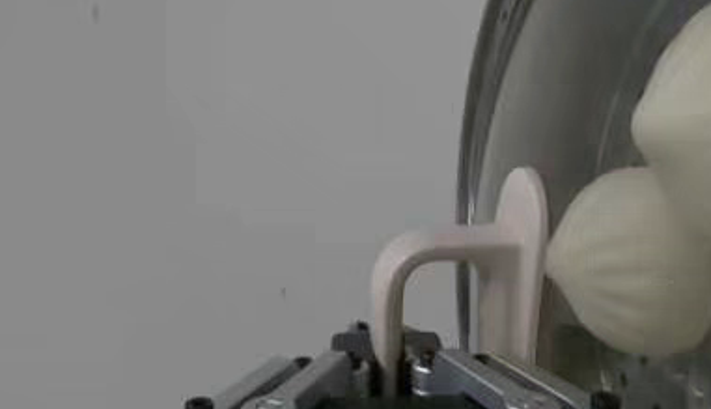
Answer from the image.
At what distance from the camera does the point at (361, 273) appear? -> Approximately 51.3 cm.
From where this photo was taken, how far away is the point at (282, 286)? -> It's about 51.0 cm away.
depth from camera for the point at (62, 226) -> Approximately 49.0 cm.
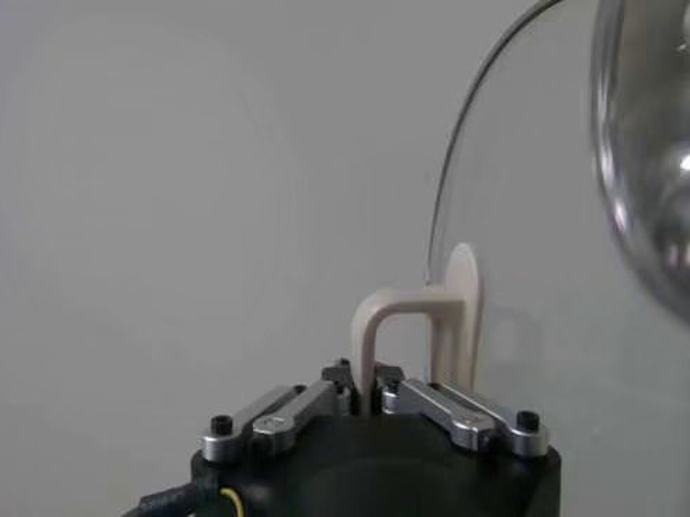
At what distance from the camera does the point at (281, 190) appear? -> Approximately 55.5 cm.
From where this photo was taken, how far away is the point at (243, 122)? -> It's about 54.7 cm away.
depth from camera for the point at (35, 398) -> Approximately 64.4 cm.
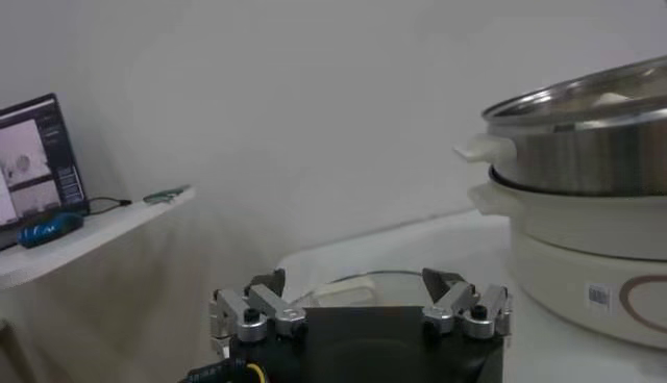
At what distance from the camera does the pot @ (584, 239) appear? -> Approximately 29.4 cm.
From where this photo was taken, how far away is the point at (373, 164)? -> It's about 71.2 cm away.
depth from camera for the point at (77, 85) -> Approximately 74.3 cm.
